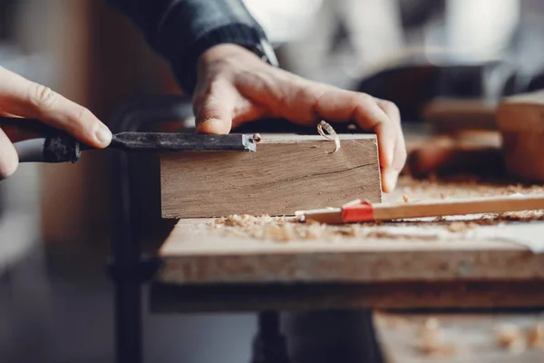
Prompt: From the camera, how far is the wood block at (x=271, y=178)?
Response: I'd estimate 73.0cm.

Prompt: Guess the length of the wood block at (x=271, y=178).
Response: 16.6cm.

